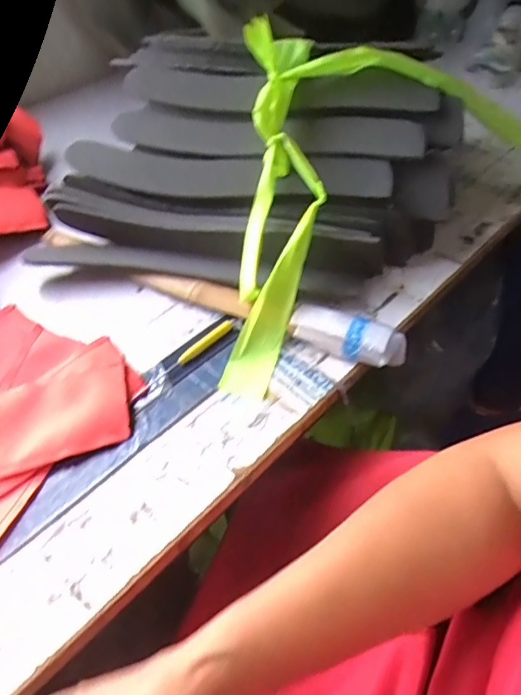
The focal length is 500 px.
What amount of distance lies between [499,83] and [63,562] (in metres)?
1.042

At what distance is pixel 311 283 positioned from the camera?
577 mm

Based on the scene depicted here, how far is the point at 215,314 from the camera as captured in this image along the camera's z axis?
585 mm

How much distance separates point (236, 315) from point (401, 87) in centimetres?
35.5

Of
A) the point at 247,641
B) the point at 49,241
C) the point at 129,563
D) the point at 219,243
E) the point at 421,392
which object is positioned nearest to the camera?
the point at 247,641

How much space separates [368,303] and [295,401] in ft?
0.530

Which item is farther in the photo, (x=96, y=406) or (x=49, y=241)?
(x=49, y=241)

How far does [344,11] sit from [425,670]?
3.814 feet

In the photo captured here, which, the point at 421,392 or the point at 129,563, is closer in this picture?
the point at 129,563

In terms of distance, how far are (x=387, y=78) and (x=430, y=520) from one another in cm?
55.1

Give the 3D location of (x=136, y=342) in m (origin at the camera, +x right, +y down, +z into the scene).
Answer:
(-0.160, -0.007, 0.647)

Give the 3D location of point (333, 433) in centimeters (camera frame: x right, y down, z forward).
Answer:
(14.9, 17.4, 101.4)

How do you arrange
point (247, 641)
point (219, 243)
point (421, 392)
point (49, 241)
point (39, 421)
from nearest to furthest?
point (247, 641)
point (39, 421)
point (219, 243)
point (49, 241)
point (421, 392)

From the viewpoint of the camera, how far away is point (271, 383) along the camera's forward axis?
519 mm

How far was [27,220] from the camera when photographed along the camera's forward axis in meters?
0.684

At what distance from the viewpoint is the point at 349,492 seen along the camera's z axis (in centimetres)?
53.9

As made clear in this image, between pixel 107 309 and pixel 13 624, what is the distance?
372mm

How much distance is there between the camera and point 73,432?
1.525 ft

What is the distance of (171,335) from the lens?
24.62 inches

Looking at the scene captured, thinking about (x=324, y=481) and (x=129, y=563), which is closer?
(x=129, y=563)

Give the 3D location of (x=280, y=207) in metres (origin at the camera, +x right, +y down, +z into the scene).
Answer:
(0.023, -0.164, 0.587)

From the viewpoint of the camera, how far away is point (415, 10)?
103.5 centimetres

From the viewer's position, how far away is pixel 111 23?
946 millimetres
